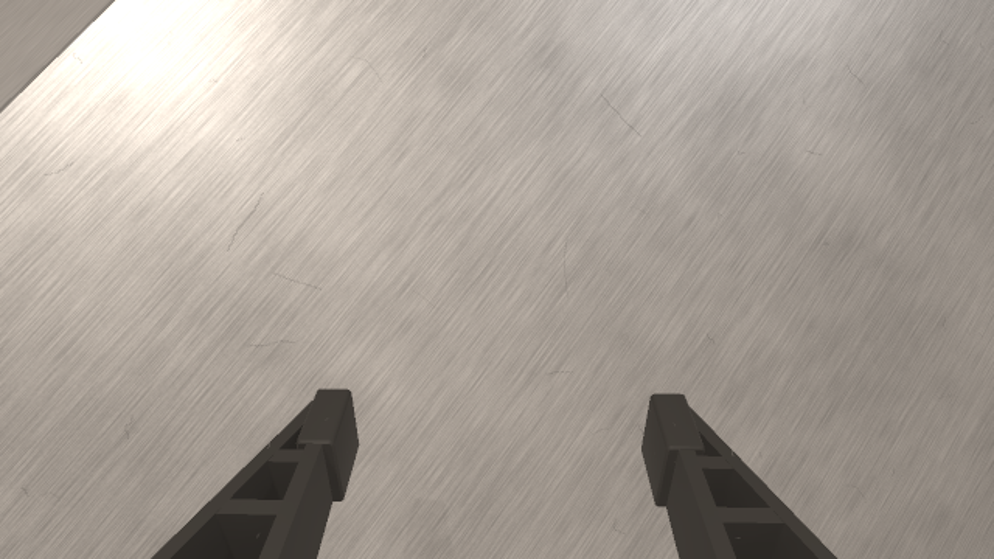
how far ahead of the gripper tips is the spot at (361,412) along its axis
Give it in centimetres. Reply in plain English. Roughly 4.0 centimeters ahead of the tips.
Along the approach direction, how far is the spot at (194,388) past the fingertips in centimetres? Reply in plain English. Approx. 3.4 centimeters.
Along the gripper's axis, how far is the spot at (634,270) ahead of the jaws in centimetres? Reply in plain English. About 8.7 centimeters along the axis.
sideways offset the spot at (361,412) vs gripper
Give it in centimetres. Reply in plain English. Looks like 4.5 centimeters to the left.
